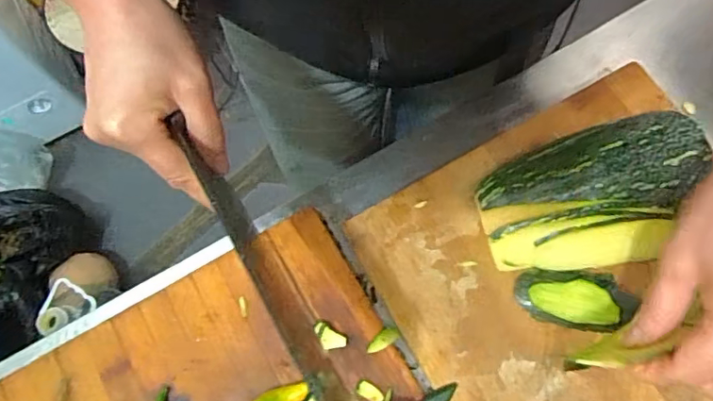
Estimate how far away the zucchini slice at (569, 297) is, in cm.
38.1
